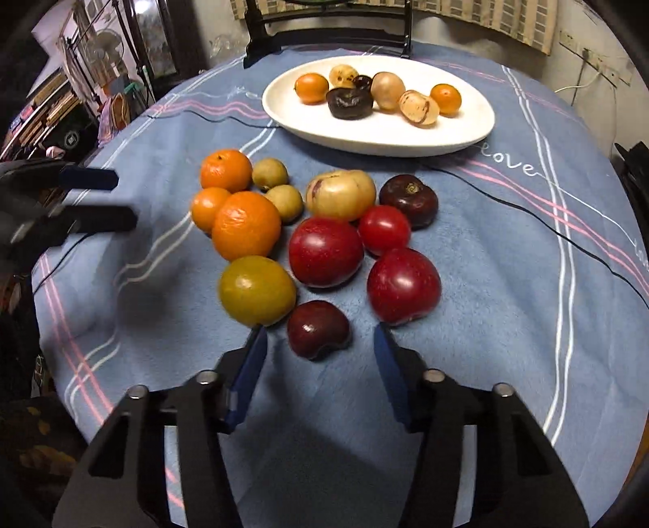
- est. distance the surface at x=359, y=317 to the surface at x=411, y=145 (cm): 12.3
- estimated depth of the surface at x=122, y=260 (cm): 17.0
- the surface at x=348, y=156 / the surface at x=312, y=381 distance (cm): 17.5
- the surface at x=411, y=145 camera range (cm): 15.4
- the surface at x=249, y=135 camera depth (cm): 23.6
- range to the surface at x=312, y=381 (cm): 11.9
